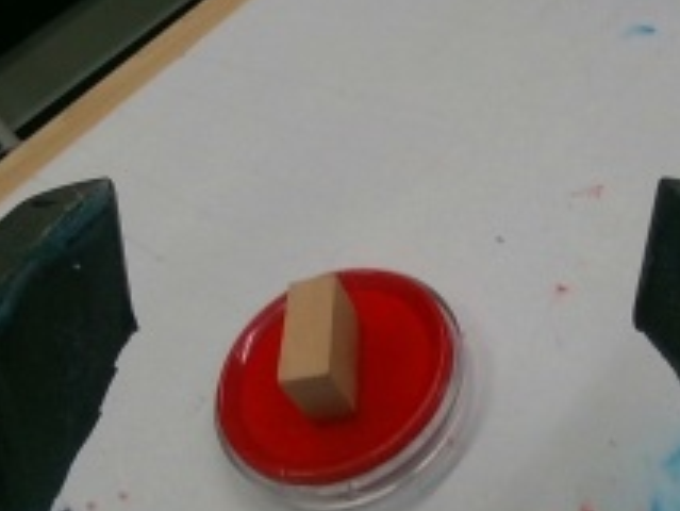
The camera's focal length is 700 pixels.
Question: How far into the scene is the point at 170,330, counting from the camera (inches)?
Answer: Close to 10.7 inches.

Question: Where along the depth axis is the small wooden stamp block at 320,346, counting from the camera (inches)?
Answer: 7.3 inches.

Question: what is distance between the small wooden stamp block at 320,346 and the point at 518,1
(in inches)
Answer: Somewhere around 9.2 inches.

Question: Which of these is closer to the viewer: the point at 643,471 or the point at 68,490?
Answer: The point at 643,471, I think.

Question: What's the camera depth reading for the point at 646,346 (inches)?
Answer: 7.6 inches from the camera.

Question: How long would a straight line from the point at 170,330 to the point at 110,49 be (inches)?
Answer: My estimate is 65.2 inches.

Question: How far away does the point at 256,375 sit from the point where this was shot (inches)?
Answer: Roughly 8.7 inches from the viewpoint.

